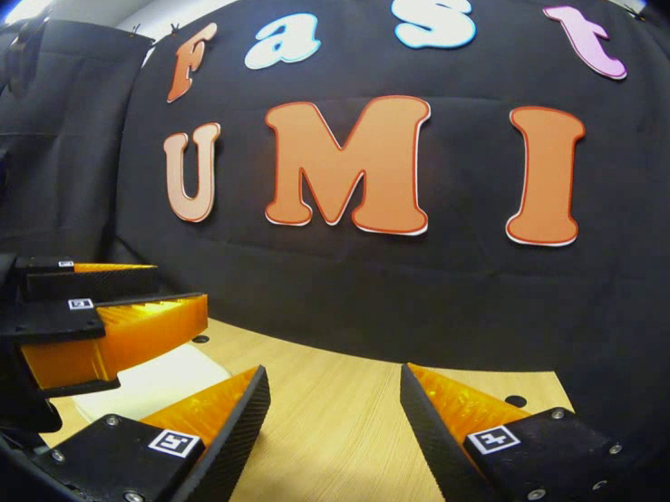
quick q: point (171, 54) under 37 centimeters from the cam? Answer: no
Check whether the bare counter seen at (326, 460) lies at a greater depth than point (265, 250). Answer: no
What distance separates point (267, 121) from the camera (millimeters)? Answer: 605 millimeters from the camera.
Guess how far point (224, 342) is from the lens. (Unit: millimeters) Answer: Close to 746 millimeters.
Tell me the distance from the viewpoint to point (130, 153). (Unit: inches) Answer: It's about 33.5 inches away.
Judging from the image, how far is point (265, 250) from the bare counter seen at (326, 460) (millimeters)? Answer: Looks like 538 millimeters.
